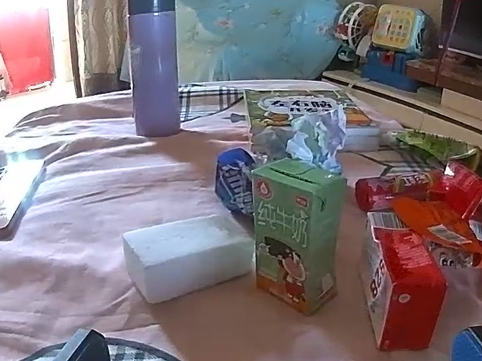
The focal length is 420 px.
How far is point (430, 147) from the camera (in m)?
0.504
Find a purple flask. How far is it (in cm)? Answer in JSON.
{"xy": [156, 61], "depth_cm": 54.5}
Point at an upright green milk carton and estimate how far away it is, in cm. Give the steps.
Position in the image: (297, 240)
Edge pixels: (254, 231), (336, 240)
Span in the image = √((336 − 254)² + (240 − 231)²) = 82 px
Physical span ≈ 5.7 cm
Distance = focal length × physical span ÷ span in the image = 420 × 5.7 ÷ 82 = 29.2 cm
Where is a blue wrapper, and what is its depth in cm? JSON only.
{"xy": [232, 179], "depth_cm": 38.9}
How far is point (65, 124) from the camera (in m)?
0.648
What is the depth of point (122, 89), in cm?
228.4
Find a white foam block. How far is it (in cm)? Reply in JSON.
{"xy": [186, 256], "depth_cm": 29.0}
